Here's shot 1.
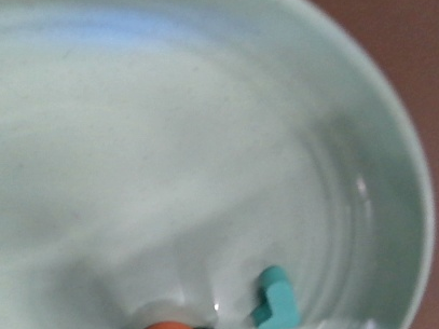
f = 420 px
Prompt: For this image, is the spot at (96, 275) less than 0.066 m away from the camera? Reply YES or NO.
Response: NO

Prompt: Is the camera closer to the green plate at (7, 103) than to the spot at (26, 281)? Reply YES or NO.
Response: YES

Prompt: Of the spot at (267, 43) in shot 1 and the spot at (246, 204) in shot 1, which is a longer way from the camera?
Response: The spot at (246, 204) in shot 1

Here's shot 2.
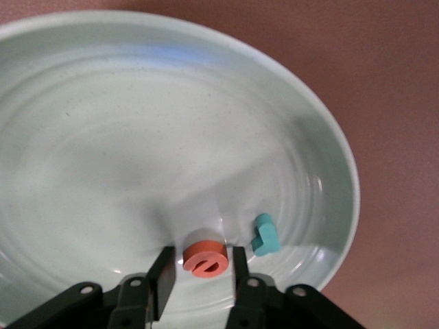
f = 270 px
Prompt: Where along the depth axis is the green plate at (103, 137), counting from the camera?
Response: 0.117 m

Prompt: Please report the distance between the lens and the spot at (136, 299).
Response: 0.105 m

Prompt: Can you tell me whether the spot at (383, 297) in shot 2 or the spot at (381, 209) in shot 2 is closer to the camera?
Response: The spot at (381, 209) in shot 2

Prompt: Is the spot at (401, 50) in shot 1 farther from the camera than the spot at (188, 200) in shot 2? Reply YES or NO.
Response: NO

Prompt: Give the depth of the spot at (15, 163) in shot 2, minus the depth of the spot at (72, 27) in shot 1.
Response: 0.020 m

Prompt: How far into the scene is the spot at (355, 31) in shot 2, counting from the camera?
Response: 0.103 m

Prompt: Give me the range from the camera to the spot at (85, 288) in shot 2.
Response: 0.109 m

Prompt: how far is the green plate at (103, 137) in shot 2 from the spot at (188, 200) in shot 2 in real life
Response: 0.052 m

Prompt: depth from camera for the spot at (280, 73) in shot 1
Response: 0.106 m

